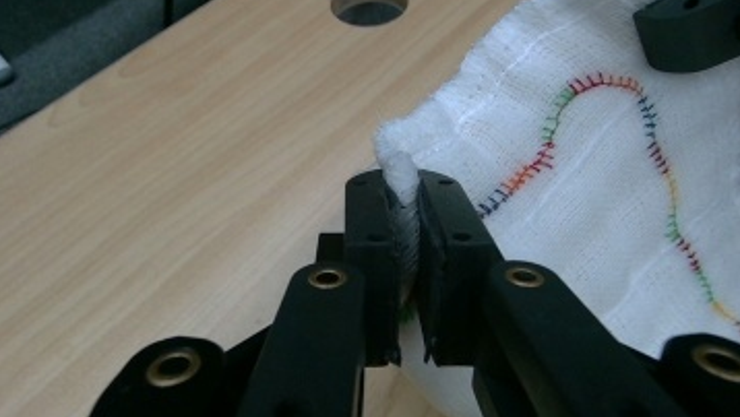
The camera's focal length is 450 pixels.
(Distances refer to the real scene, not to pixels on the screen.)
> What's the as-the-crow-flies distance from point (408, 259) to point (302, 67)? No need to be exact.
Point (408, 259) and point (302, 67) sit about 0.19 m from each other.
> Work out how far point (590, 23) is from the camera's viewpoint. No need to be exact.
Point (590, 23) lies at roughly 0.11 m from the camera.
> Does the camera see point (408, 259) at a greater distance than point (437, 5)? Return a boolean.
false
